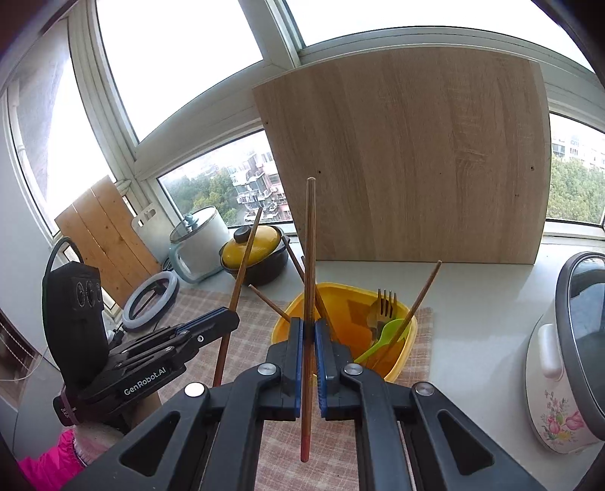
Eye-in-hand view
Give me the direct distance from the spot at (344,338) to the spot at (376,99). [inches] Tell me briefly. distance from the spot at (344,338) to the spot at (376,99) is roughly 15.2 inches
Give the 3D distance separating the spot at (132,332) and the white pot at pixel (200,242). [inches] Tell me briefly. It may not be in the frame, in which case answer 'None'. distance from the spot at (132,332) to the white pot at pixel (200,242) is roughly 14.9 inches
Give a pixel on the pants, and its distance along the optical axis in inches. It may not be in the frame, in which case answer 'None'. None
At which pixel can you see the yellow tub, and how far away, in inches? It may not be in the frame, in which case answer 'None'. (352,298), 11.0 inches
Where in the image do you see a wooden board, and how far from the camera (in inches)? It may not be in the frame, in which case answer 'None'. (408,159), 13.2 inches
